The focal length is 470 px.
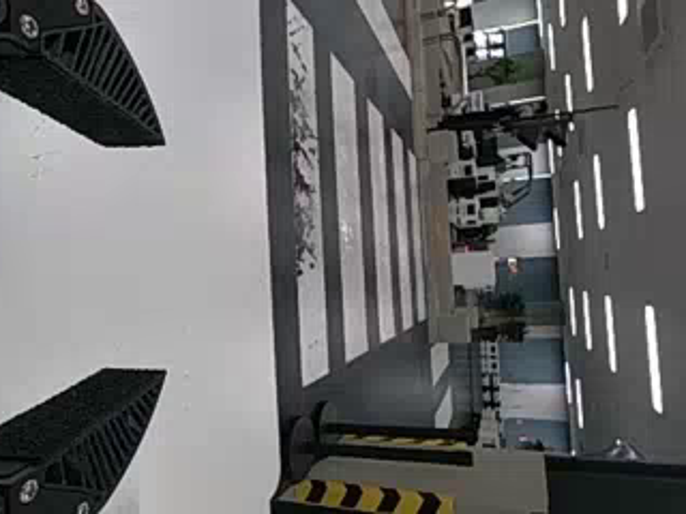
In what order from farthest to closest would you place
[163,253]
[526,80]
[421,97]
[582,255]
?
[526,80]
[582,255]
[421,97]
[163,253]

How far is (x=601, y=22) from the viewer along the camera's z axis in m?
6.933

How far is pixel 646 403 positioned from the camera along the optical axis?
607.6 centimetres

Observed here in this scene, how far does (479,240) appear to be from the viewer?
10.154 m

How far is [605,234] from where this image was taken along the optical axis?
7778 millimetres

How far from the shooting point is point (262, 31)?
7.848 ft

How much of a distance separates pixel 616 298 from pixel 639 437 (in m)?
2.020

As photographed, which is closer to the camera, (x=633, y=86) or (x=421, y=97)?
(x=633, y=86)

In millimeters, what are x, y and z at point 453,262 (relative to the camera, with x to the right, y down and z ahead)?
(2034, 99, 8709)

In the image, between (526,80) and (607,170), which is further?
(526,80)

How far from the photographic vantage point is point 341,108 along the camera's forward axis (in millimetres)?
3551

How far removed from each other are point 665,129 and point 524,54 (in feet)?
29.544

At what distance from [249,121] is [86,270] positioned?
374 mm

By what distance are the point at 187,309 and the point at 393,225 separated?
4.489 m

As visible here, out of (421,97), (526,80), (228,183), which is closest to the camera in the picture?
(228,183)

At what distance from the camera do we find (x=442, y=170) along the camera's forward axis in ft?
26.505

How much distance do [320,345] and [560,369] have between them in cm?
1198.4

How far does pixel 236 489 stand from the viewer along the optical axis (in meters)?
0.596

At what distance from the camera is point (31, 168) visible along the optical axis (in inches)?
14.11

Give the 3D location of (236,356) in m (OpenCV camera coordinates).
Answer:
(-0.142, 0.133, 0.616)

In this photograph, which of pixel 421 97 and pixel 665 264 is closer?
pixel 665 264

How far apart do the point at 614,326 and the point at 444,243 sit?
3.029m

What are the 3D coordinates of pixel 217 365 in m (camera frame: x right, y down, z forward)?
(-0.157, 0.136, 0.577)
